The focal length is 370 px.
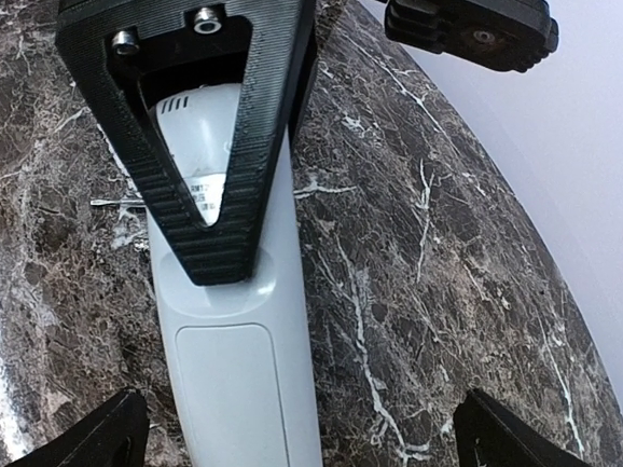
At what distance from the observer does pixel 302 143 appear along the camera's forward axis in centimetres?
35.4

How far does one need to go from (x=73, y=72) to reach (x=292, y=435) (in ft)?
0.377

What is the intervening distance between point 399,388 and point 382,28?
2.008 feet

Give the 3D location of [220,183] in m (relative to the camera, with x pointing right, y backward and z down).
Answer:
(-0.022, -0.088, -0.012)

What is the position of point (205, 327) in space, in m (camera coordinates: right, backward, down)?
(-0.028, -0.094, 0.025)

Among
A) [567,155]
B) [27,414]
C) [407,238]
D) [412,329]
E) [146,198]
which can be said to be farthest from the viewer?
[567,155]

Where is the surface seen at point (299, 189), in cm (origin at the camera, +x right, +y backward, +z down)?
(-1.1, -32.3, -3.9)

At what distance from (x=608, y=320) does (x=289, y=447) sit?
1.811ft

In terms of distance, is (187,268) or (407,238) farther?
(407,238)

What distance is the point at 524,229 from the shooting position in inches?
17.84

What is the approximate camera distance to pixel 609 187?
393 millimetres

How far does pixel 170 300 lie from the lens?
95 mm

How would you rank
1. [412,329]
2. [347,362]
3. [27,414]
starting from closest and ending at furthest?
[27,414] < [347,362] < [412,329]

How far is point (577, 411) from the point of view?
0.331 m

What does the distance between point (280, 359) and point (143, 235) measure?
187 mm

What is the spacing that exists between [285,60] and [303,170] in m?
0.262

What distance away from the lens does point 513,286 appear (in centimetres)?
38.2

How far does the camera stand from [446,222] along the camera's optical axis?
385 millimetres

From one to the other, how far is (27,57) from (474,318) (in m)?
0.526

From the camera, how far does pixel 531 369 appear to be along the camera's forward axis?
13.03 inches

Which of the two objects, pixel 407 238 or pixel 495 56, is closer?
pixel 495 56

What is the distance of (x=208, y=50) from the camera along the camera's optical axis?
0.082 m

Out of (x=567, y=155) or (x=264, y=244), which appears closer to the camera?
(x=264, y=244)
